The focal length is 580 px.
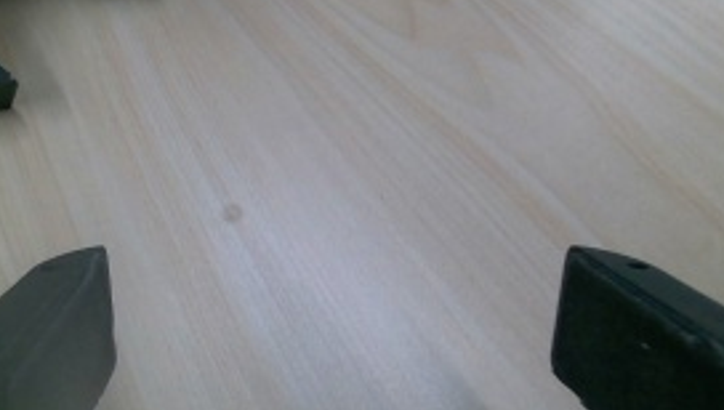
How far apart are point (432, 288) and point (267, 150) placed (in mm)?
68

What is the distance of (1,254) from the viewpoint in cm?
15.6

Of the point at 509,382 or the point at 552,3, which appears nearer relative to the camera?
the point at 509,382

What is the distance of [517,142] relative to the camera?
0.601ft

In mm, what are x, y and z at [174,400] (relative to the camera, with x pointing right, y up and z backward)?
(-45, -47, -132)

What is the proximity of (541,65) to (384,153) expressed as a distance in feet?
0.212

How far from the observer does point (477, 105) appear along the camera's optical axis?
192mm

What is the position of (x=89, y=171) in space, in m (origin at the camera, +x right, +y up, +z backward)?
(-0.087, 0.011, -0.176)

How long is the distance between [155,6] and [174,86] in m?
0.051

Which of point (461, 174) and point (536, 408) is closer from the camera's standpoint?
point (536, 408)

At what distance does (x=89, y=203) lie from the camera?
0.551 ft

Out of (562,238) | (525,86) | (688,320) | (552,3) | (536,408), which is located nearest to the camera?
(688,320)

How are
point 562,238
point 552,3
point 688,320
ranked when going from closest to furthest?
point 688,320 < point 562,238 < point 552,3

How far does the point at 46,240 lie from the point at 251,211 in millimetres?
62

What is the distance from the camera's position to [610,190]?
0.565 feet

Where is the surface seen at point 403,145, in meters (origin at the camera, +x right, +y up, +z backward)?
(0.012, 0.018, -0.182)

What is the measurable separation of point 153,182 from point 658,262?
0.466ft

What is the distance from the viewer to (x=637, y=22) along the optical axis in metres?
0.216

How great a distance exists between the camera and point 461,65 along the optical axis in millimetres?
204

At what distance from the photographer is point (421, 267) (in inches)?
6.15

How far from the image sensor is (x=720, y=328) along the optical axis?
0.245 feet

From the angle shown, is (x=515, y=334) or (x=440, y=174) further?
(x=440, y=174)
